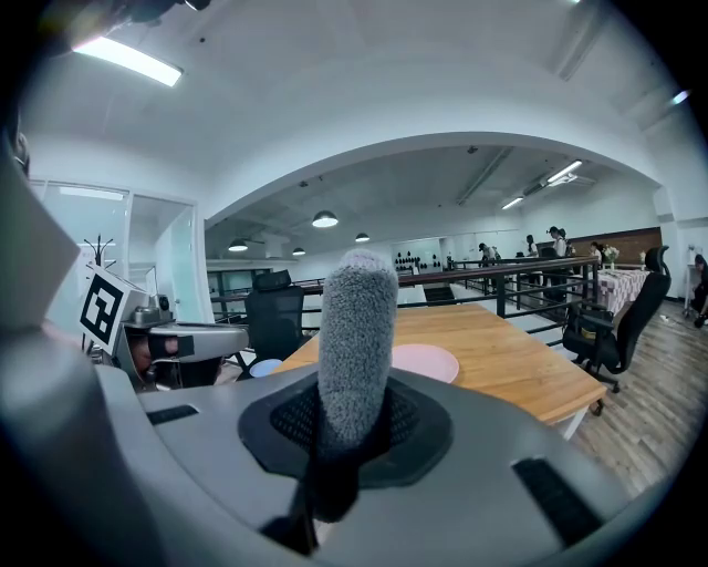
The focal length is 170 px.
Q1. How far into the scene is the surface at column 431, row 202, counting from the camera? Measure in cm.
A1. 455.7 cm

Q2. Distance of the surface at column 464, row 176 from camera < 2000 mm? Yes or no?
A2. No

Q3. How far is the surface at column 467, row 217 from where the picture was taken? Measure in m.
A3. 4.336 m

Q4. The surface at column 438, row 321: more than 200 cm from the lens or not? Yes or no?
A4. No

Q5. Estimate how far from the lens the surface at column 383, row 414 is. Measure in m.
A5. 0.071 m

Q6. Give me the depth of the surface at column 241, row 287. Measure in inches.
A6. 179.1 in

